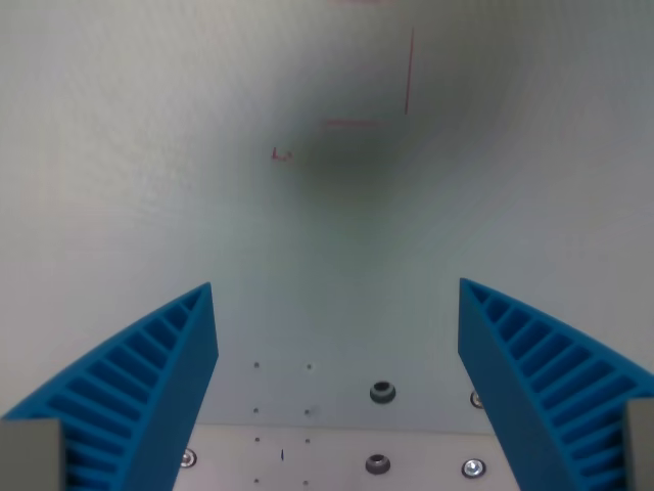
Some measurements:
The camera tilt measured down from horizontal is 71 deg.
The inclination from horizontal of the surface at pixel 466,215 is 0 deg.
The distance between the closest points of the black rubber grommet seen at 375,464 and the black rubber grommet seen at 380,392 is 4 cm.
